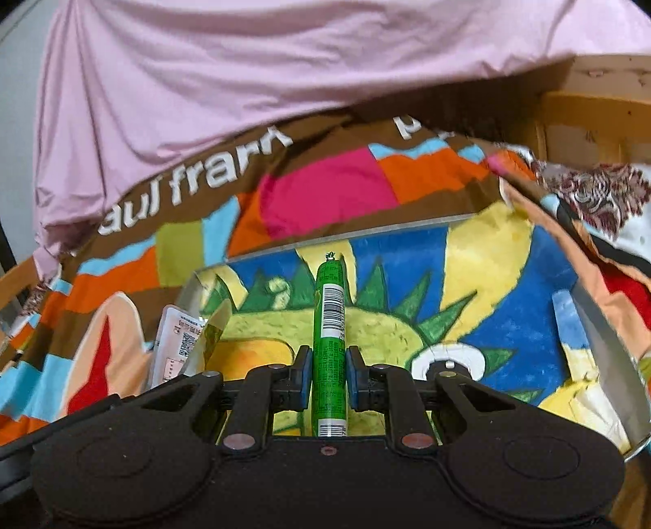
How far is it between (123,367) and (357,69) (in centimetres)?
49.0

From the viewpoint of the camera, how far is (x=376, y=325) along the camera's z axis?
24.1cm

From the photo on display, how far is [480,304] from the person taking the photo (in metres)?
0.227

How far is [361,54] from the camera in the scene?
35.8cm

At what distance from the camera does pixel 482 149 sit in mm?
371

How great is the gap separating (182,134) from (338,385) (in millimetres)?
507

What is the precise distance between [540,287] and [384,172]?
21.0cm

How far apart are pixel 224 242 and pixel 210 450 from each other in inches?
11.95

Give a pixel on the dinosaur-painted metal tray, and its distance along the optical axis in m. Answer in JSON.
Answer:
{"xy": [509, 285], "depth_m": 0.225}

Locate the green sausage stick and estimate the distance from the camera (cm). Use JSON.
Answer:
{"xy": [330, 326], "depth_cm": 13.8}

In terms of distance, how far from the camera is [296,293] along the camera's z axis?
0.287 m

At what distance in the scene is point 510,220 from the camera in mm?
245

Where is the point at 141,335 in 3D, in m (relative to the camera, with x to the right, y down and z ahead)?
(-0.197, 0.058, 0.271)

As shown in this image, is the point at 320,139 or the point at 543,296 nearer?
the point at 543,296

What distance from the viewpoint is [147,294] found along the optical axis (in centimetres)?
29.8

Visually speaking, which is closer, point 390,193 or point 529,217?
point 529,217

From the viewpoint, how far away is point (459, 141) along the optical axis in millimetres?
383

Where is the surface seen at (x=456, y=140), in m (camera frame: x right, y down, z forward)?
(0.185, -0.204, 0.383)

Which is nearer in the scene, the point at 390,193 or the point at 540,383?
the point at 540,383
